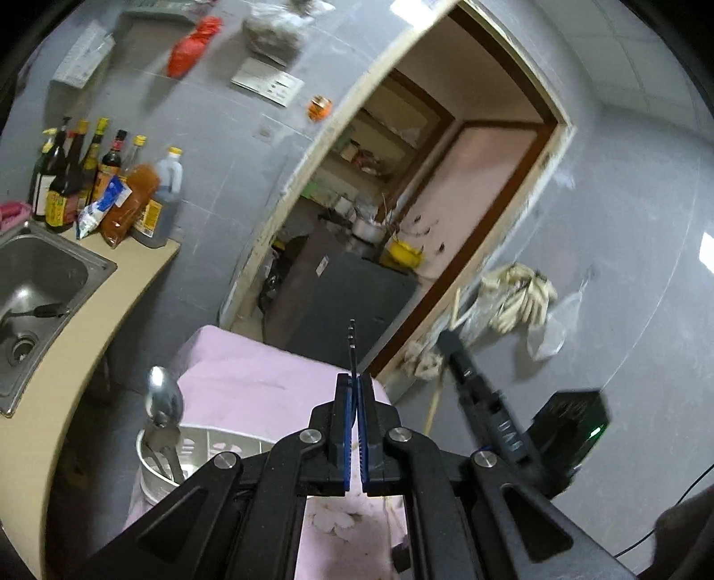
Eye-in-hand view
Operator: camera to the surface at (x=197, y=341) distance pls
Robot: 46.0 cm
Operator: Along the viewing direction, how far away is the surface at (x=238, y=147)?
Robot: 56.8 cm
Operator: How far from the surface at (x=472, y=213) is the surface at (x=355, y=536)?
Robot: 145.8 cm
Operator: How far away does the surface at (x=355, y=536) sit from the point where this was shot?
Robot: 30.2 cm
Operator: Let me check the distance from the surface at (x=281, y=81) to the surface at (x=238, y=147).
Robot: 20.8 cm
Operator: Work out how far the surface at (x=281, y=81) is from the camera's viewpoint.
Robot: 48.8 cm
Operator: Depth-wise, how much farther is the surface at (x=386, y=186) than the surface at (x=472, y=213)?
Robot: 69.9 cm
Operator: Depth estimate for the surface at (x=417, y=291), please.
Robot: 145.6 cm
